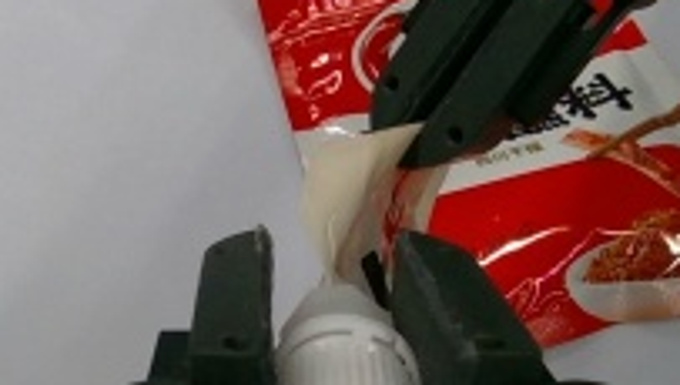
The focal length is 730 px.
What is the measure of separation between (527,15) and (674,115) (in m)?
0.21

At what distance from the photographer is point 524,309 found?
25.2 cm

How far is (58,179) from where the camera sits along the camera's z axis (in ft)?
1.03

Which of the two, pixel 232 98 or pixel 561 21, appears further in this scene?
pixel 232 98

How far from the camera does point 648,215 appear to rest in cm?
26.7

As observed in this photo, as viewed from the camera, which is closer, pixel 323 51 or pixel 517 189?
pixel 517 189

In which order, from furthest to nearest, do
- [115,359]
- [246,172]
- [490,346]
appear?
[246,172] → [115,359] → [490,346]

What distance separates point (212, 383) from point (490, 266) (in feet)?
0.64

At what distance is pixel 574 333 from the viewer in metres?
0.26

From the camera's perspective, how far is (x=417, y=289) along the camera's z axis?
0.10 meters

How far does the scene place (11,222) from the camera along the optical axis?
11.87 inches

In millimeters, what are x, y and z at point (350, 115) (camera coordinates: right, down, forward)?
(3, -33, 319)

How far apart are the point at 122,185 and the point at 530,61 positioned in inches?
8.77

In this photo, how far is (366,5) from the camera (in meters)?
0.35

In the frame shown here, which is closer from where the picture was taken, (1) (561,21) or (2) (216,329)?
(2) (216,329)

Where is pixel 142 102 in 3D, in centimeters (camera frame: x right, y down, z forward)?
(-9.3, -4.2, 33.6)

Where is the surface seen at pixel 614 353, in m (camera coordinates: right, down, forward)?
(0.093, 0.055, 0.256)

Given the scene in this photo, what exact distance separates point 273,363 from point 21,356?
0.22 metres

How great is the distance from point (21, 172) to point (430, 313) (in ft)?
0.91

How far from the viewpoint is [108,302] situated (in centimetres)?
27.6

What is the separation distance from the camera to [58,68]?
1.157ft

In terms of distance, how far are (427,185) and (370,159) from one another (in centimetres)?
3.0

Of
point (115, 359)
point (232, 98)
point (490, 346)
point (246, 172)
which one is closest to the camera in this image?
point (490, 346)
